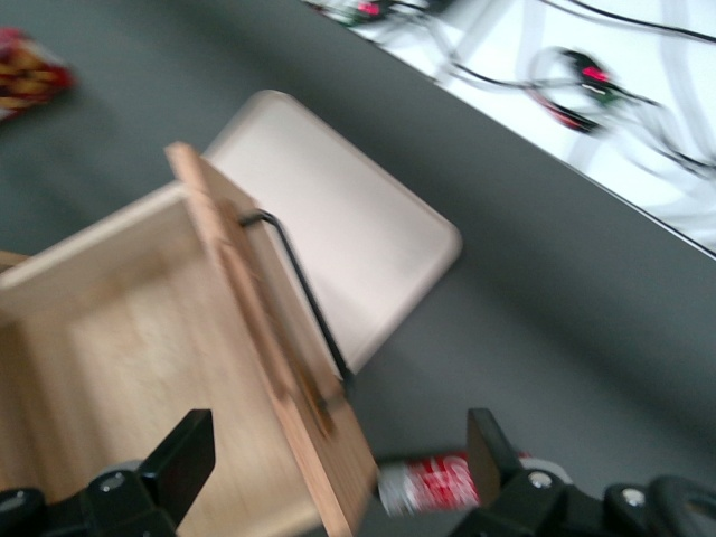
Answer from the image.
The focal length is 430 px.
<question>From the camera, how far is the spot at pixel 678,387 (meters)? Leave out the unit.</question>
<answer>0.524</answer>
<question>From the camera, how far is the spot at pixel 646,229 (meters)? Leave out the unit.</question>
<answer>0.558</answer>
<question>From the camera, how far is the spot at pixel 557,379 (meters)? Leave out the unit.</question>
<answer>0.546</answer>
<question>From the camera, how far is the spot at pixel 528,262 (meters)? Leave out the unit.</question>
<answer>0.573</answer>
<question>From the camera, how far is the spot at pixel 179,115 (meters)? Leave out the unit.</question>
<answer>0.684</answer>
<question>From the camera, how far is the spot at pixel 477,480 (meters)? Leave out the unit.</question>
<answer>0.126</answer>
